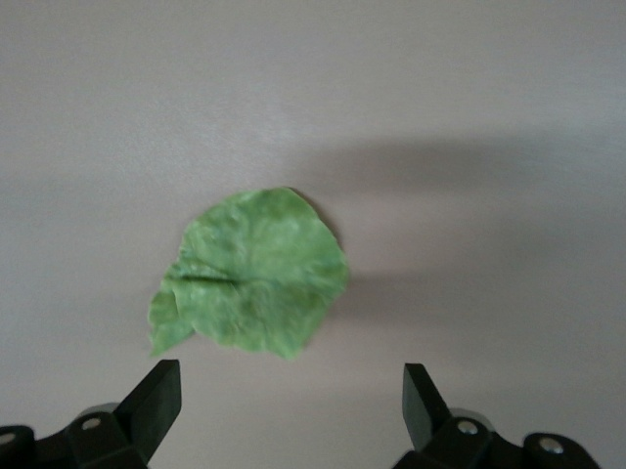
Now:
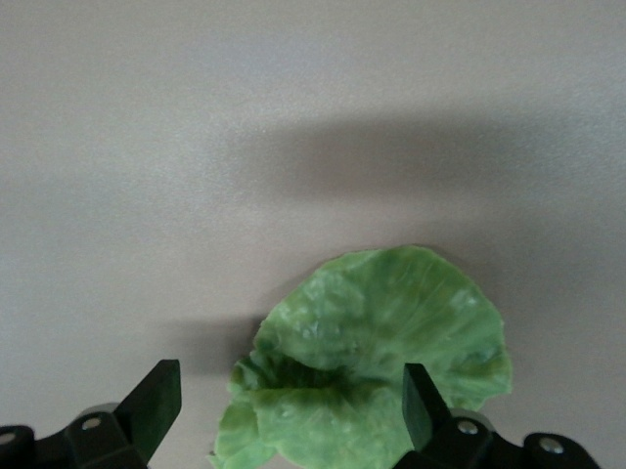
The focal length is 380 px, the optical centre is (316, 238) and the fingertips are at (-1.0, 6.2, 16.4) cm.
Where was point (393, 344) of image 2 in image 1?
[266, 252]
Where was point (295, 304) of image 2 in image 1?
[203, 222]
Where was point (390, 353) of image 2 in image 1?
[265, 258]
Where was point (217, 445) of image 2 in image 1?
[149, 314]
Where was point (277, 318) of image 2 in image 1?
[191, 232]
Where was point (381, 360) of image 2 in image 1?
[259, 263]
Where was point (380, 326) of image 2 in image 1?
[258, 239]
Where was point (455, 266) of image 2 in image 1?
[305, 200]
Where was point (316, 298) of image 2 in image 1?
[217, 219]
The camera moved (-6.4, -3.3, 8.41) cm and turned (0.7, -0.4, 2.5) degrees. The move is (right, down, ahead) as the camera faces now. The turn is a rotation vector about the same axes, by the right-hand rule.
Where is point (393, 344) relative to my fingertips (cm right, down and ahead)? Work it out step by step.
Same point in image 1: (266, 252)
Lens distortion: small
Corrected for the turn = (266, 252) rotated by (-0.7, 0.4, -2.5) degrees = (269, 259)
Disparity in x = 269 - 393 = -124 px
Pixels from centre = 269 - 316 = -47 px
Depth = (focal length * move right - pixels from centre * move ahead) / disparity = (380 * (-6.4) - (-47) * 8.41) / (-124) = (-2432 - (-395.27)) / (-124) = -2036.73 / (-124) = 16.4 cm
Right of the camera = (x - centre x) * depth / focal length = (393 - 316) * 16.4 / 380 = 3.3 cm
Down from the camera = (y - centre y) * depth / focal length = (344 - 238) * 16.4 / 380 = 4.6 cm
From the fingertips = (right, down, depth) - fingertips = (3.3, 4.6, 16.4) - (-1.0, 6.2, 16.4) = (4.3, -1.6, 0.0) cm
Is that point where the fingertips would close? maybe
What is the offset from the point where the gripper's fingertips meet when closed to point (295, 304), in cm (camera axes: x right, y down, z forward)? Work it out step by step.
Same point in image 1: (203, 222)
Lens distortion: small
Corrected for the turn = (203, 222) rotated by (-0.7, 0.4, -2.5) degrees = (205, 232)
Disparity in x = 205 - 295 = -90 px
Pixels from centre = 205 - 316 = -111 px
Depth = (focal length * move right - pixels from centre * move ahead) / disparity = (380 * (-6.4) - (-111) * 8.41) / (-90) = (-2432 - (-933.51)) / (-90) = -1498.49 / (-90) = 16.6 cm
Right of the camera = (x - centre x) * depth / focal length = (295 - 316) * 16.6 / 380 = -0.9 cm
Down from the camera = (y - centre y) * depth / focal length = (304 - 238) * 16.6 / 380 = 2.9 cm
From the fingertips = (right, down, depth) - fingertips = (-0.9, 2.9, 16.6) - (-1.0, 6.2, 16.4) = (0.1, -3.3, 0.2) cm
Is that point where the fingertips would close? no
